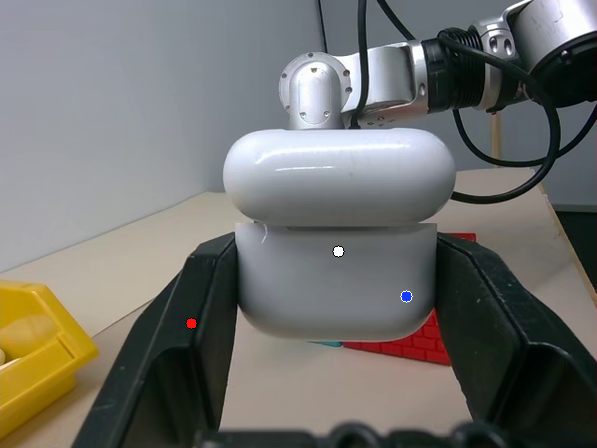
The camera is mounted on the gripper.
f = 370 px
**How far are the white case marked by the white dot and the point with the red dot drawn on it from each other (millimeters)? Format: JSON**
{"result_mm": 38}

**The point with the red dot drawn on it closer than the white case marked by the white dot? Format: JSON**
{"result": true}

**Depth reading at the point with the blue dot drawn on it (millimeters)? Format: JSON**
{"result_mm": 85}

